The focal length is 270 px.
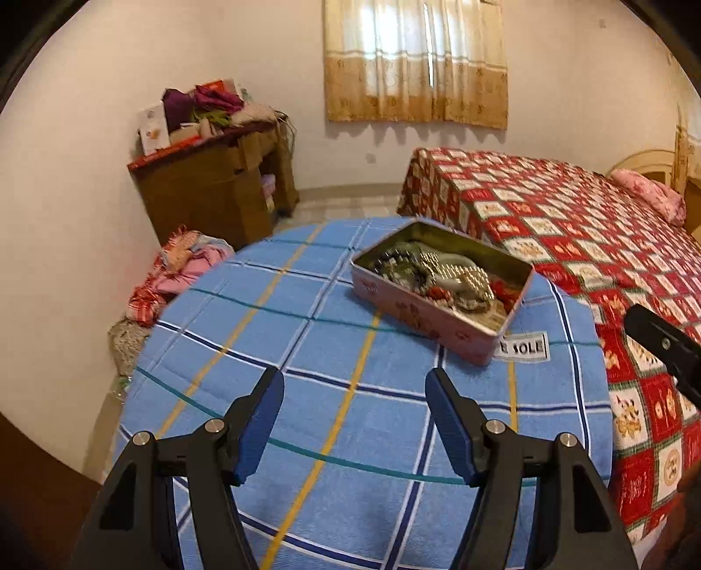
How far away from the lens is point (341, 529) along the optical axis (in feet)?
0.47

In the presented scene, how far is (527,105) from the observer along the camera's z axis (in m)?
1.48

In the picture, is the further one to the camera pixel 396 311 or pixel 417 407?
pixel 396 311

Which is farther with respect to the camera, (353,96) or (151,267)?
(353,96)

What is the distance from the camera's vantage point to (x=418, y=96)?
1572 mm

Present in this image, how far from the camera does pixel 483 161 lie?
97.3 cm

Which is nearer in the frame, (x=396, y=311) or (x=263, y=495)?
(x=263, y=495)

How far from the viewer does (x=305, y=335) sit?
0.30 meters

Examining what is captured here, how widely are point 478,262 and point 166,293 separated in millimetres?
1180

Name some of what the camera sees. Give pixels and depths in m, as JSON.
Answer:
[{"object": "tin", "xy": [440, 292], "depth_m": 0.312}]

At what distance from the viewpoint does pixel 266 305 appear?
345mm

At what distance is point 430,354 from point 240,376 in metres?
0.20

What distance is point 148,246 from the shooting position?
3.617 ft

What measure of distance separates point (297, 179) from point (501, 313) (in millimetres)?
2230

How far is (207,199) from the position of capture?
1.06m

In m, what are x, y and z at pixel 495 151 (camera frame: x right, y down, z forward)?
(1.252, -1.331, 1.861)

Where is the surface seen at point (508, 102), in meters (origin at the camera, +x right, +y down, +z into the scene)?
(1.275, -1.650, 1.486)

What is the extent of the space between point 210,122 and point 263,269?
115.8cm
